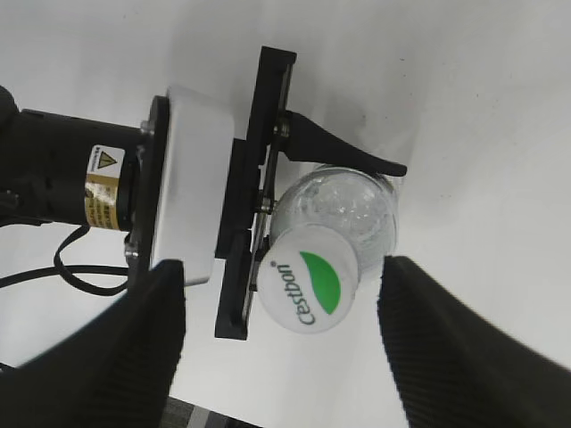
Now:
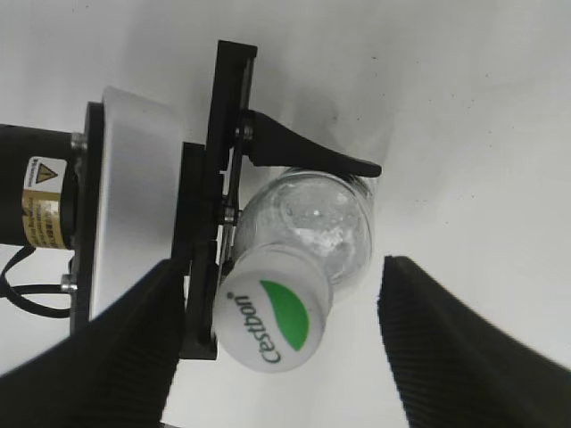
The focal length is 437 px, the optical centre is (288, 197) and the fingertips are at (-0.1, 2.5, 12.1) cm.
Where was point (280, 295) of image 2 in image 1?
[316, 264]
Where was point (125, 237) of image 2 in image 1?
[183, 215]
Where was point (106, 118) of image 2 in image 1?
[171, 109]
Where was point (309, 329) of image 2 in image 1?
[340, 296]
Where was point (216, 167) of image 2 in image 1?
[255, 161]
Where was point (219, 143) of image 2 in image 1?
[259, 139]
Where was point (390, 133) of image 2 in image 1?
[415, 133]
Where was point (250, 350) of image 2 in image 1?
[288, 313]
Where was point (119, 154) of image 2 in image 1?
[181, 142]
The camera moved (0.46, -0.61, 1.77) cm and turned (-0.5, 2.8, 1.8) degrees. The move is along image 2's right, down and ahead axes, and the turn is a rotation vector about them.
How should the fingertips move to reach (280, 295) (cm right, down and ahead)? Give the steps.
Match in image 1: (316, 264)
Lens distortion: small
Corrected for the turn = (316, 264) rotated by (0.5, -2.8, -1.8) degrees = (297, 259)
Parallax in y = 259 - 295 = -36 px
Pixels from centre = 259 - 197 = 62 px
Depth = (focal length · move down - pixels from centre · move ahead) / parallax = (437 · (-0.61) - 62 · 1.77) / (-36) = (-266.57 - 109.74) / (-36) = -376.31 / (-36) = 10.5 cm
Right of the camera = (x - centre x) · depth / focal length = (280 - 288) · 10.5 / 437 = -0.2 cm
Down from the camera = (y - centre y) · depth / focal length = (295 - 197) · 10.5 / 437 = 2.4 cm
Offset = (right, down, depth) - fingertips = (-0.2, 2.4, 10.5) - (-0.1, 2.5, 12.1) = (-0.1, -0.1, -1.6) cm
Between the fingers? yes
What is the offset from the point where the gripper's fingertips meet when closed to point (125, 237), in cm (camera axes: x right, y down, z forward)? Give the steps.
Match in image 1: (183, 215)
Lens distortion: small
Corrected for the turn = (183, 215) rotated by (0.5, -2.8, -1.8) degrees = (161, 215)
Parallax in x = 161 - 125 = 36 px
Pixels from centre = 161 - 288 = -127 px
Depth = (focal length · move right - pixels from centre · move ahead) / parallax = (437 · 0.46 - (-127) · 1.77) / 36 = (201.02 - (-224.79)) / 36 = 425.81 / 36 = 11.8 cm
Right of the camera = (x - centre x) · depth / focal length = (125 - 288) · 11.8 / 437 = -4.4 cm
Down from the camera = (y - centre y) · depth / focal length = (237 - 197) · 11.8 / 437 = 1.1 cm
Offset = (right, down, depth) - fingertips = (-4.4, 1.1, 11.8) - (-0.1, 2.5, 12.1) = (-4.3, -1.4, -0.3) cm
Between the fingers? maybe
